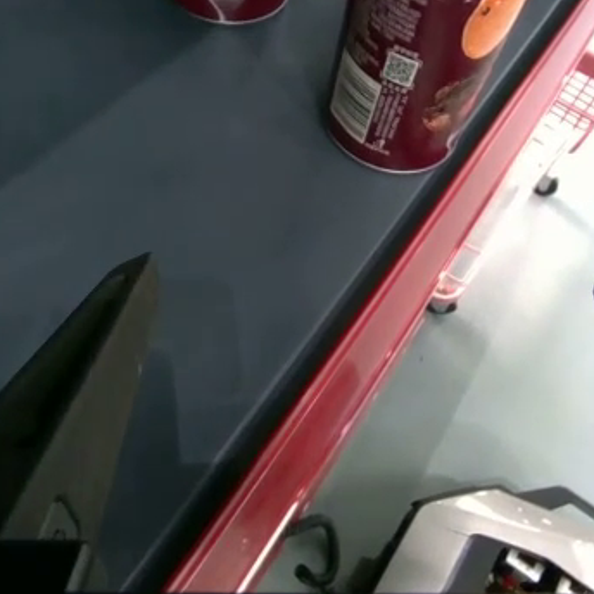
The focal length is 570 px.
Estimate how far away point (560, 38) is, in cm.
34.4
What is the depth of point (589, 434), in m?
1.293
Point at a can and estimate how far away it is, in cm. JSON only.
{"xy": [427, 31], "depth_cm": 19.9}
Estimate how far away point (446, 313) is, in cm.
135.2
